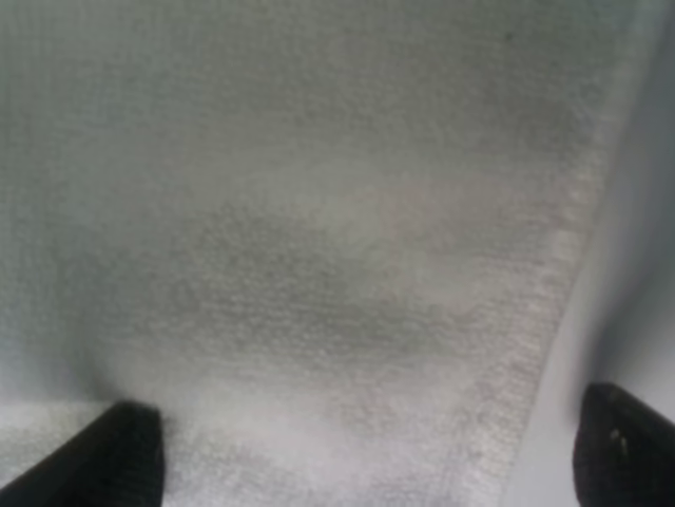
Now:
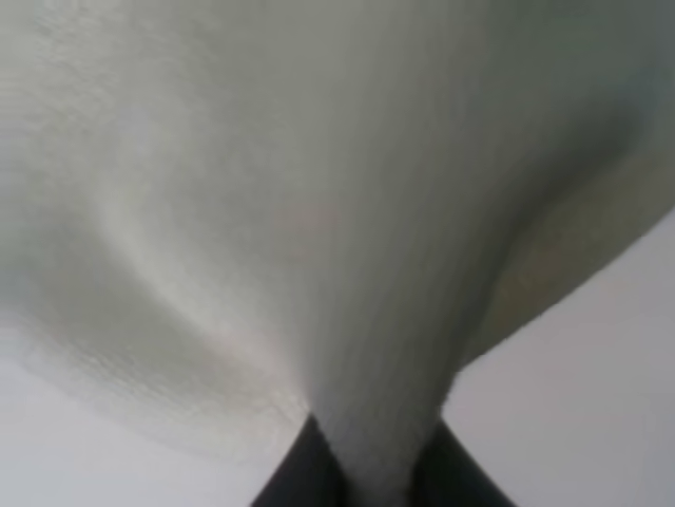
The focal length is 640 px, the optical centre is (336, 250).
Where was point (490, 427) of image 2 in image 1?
out of view
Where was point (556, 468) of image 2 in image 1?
out of view
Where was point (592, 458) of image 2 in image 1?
out of view
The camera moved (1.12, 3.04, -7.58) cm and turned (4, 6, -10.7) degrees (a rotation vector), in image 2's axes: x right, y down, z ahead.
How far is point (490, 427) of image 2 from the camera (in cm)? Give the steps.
In image 1: out of view, so can't triangulate
Depth by eye ≈ 23.3 cm
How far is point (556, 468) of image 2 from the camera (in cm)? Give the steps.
In image 1: out of view, so can't triangulate
Depth by eye ≈ 23.8 cm
